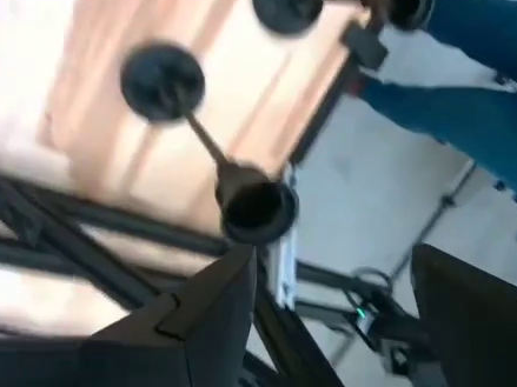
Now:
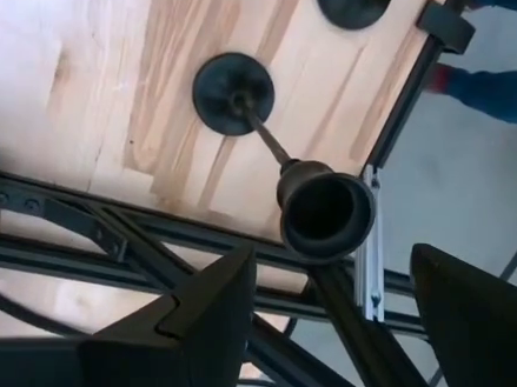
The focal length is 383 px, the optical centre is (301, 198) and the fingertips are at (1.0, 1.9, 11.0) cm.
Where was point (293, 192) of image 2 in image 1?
[233, 193]
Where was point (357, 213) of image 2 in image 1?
[285, 209]
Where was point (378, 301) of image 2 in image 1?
[289, 290]
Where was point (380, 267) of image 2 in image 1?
[293, 258]
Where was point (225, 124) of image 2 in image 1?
[154, 113]
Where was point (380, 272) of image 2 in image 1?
[292, 262]
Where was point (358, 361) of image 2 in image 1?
[271, 346]
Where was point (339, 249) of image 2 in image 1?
[264, 242]
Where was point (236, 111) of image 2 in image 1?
[166, 101]
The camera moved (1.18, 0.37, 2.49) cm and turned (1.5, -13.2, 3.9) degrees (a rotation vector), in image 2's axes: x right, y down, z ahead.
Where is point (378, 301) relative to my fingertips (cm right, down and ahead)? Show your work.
Match in image 1: (289, 290)
Lens distortion: small
With the camera's turn undone = (289, 290) rotated by (-1.5, 13.2, -3.9) degrees = (385, 300)
Disparity in x = 385 − 378 = 7 px, too small to triangulate
Depth ≈ 34.9 cm
Right of the camera = (x − centre x) × depth / focal length = (378 − 301) × 34.9 / 383 = 7.0 cm
Down from the camera = (y − centre y) × depth / focal length = (301 − 198) × 34.9 / 383 = 9.4 cm
From the fingertips = (right, down, depth) − fingertips = (7.0, 9.4, 34.9) − (1.0, 1.9, 11.0) = (6.0, 7.5, 23.9) cm
Between the fingers? no
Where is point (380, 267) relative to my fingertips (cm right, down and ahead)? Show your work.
Match in image 1: (293, 258)
Lens distortion: small
With the camera's turn undone = (293, 258) rotated by (-1.5, 13.2, -3.9) degrees = (387, 267)
Disparity in x = 387 − 380 = 7 px, too small to triangulate
Depth ≈ 36.2 cm
Right of the camera = (x − centre x) × depth / focal length = (380 − 301) × 36.2 / 383 = 7.5 cm
Down from the camera = (y − centre y) × depth / focal length = (267 − 198) × 36.2 / 383 = 6.5 cm
From the fingertips = (right, down, depth) − fingertips = (7.5, 6.5, 36.2) − (1.0, 1.9, 11.0) = (6.5, 4.6, 25.2) cm
Between the fingers? no
